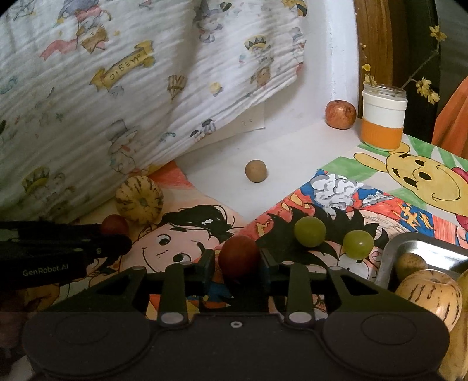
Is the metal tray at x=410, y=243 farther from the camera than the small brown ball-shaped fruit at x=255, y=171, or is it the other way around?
the small brown ball-shaped fruit
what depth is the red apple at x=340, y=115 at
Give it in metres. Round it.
0.36 m
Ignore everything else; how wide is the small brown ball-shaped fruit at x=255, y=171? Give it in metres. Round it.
0.03 m
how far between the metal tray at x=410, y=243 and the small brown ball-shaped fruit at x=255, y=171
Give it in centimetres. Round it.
18 cm
